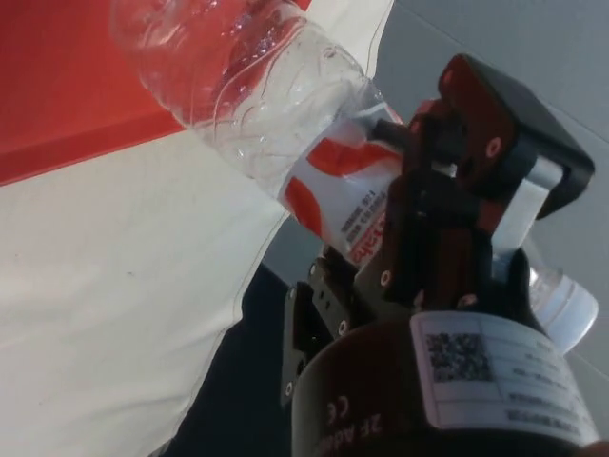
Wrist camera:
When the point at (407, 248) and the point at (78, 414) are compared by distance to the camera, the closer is the point at (407, 248).
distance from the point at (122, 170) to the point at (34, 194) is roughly 6.8 cm
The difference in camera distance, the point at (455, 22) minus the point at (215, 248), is 37.6 cm.
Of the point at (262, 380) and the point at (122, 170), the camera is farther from the point at (262, 380).
